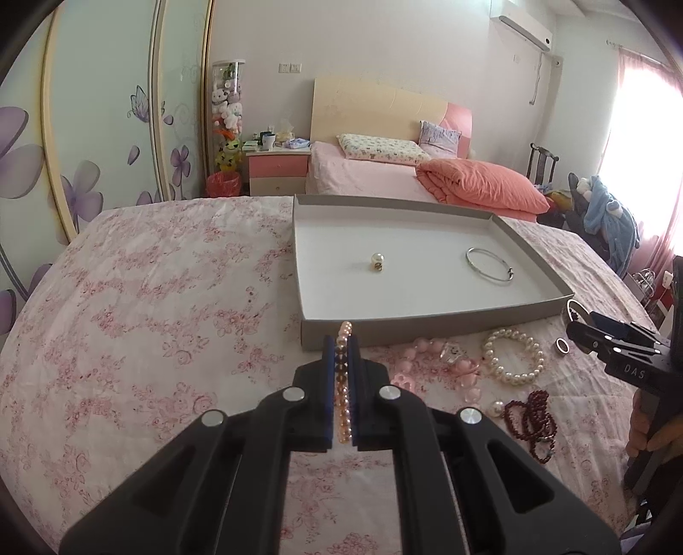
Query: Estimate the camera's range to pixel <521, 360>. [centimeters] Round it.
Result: Around 19 cm.
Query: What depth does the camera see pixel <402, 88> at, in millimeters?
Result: Around 1742 mm.
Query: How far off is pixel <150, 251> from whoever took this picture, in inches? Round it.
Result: 10 in or so.
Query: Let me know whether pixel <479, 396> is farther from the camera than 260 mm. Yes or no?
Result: No
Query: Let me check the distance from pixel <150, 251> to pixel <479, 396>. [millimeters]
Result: They're about 361 mm apart.
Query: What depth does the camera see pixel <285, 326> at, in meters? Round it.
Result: Looks like 0.20 m.
